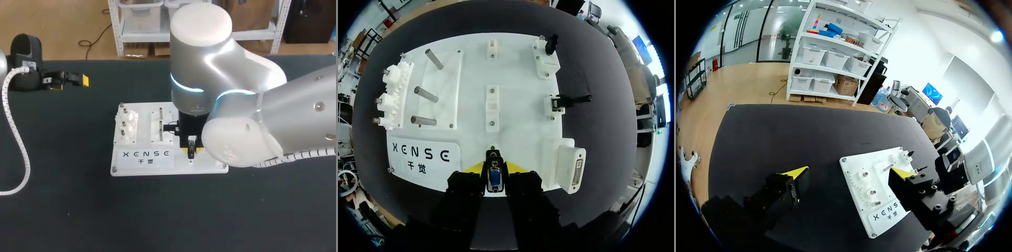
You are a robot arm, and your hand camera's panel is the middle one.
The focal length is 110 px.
Looking at this photo, is the white plastic socket board at (x=516, y=78) or the blue-faced multi-pin plug at (x=494, y=178) farther from where the picture was taken?
the white plastic socket board
So how far away from us is pixel (x=472, y=146) in this picture? Spell it out.
thirteen centimetres
How far from the camera would you say pixel (x=491, y=55) is? Spell it out.
fourteen centimetres
For this photo, is pixel (x=488, y=108) or pixel (x=580, y=157) closer to the camera?
pixel (x=580, y=157)
Determine the distance from the blue-faced multi-pin plug at (x=494, y=178) to the white plastic socket board at (x=516, y=78). Spell it out.
twelve centimetres
How far into the scene is pixel (x=529, y=163), counting from the camera? Spell it out.
thirteen centimetres
Check: pixel (x=432, y=140) nearer than 9.2 centimetres to camera?
no
